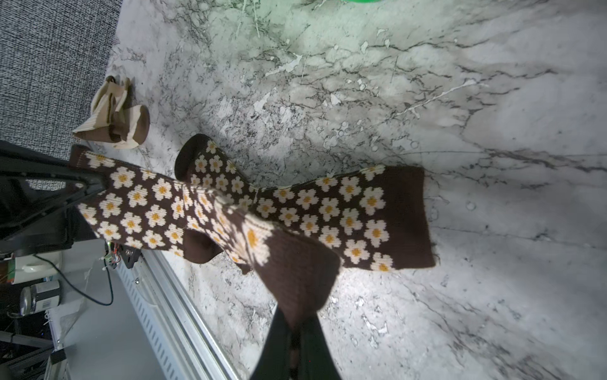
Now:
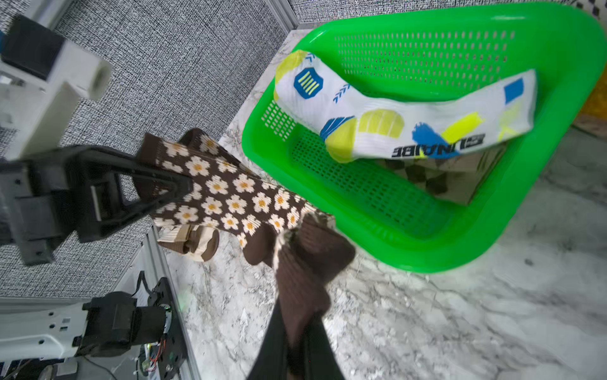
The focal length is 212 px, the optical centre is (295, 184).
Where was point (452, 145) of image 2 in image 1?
out of view
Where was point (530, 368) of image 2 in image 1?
[512, 92]
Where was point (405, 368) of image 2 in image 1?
[362, 157]
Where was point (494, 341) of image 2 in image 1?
[471, 81]
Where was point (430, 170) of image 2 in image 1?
out of view
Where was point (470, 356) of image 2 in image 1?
[438, 111]
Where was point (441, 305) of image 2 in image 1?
[407, 68]
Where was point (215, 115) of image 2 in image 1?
out of view
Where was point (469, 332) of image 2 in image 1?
[439, 85]
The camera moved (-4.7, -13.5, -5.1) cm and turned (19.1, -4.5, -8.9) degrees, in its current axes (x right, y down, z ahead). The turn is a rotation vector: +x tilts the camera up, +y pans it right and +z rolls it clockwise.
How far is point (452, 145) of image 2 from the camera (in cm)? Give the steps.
In image 1: out of view, so can't triangulate
Depth by eye ~ 22.1 cm
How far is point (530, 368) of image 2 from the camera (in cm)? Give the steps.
In image 1: (512, 92)
Lens distortion: small, but non-square pixels can throw off triangulation
Depth by eye ~ 18.5 cm
